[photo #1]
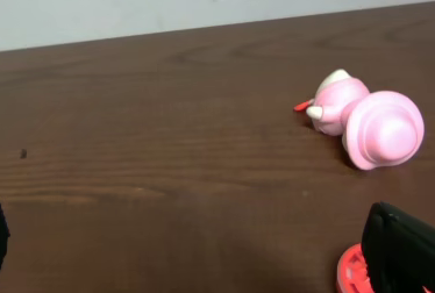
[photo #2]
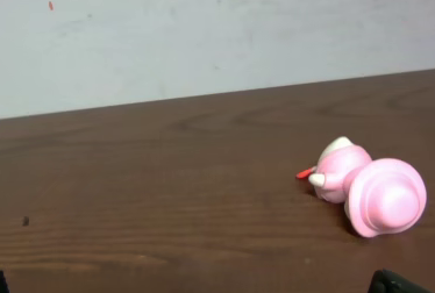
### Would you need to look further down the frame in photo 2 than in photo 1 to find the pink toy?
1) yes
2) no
1

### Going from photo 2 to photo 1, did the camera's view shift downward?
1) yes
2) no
1

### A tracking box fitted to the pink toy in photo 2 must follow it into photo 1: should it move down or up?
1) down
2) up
2

